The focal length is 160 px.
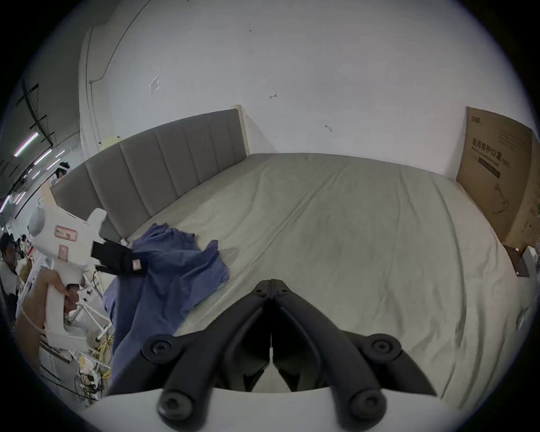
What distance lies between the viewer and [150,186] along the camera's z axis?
54.6cm

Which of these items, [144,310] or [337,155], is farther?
[337,155]

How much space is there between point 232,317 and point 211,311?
0.234 metres

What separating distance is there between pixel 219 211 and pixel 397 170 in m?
0.865

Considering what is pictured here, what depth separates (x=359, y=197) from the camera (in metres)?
0.470

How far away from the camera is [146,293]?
0.851 feet

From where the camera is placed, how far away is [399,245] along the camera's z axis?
0.290m

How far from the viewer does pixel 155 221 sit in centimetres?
53.8

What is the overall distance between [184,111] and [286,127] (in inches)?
39.73

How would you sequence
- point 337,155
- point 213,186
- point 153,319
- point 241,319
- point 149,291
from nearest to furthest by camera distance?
point 241,319 → point 153,319 → point 149,291 → point 213,186 → point 337,155

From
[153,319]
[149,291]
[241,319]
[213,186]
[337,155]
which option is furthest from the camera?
[337,155]

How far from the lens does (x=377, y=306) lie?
20.4cm

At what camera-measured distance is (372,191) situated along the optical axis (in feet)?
1.608

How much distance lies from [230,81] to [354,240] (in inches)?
47.98

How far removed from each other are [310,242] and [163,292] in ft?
1.125

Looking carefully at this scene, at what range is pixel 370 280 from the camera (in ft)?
0.807

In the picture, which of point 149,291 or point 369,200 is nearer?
point 149,291

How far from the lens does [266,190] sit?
588 mm

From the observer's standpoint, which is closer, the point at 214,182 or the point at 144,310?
the point at 144,310

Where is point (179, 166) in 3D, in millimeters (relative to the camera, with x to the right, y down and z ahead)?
(-428, -235, 654)

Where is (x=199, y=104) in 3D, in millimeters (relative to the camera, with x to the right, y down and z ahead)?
(-586, -937, 1037)

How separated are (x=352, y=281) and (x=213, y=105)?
1.377 metres

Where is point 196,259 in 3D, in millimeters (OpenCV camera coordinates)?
(-161, 94, 319)
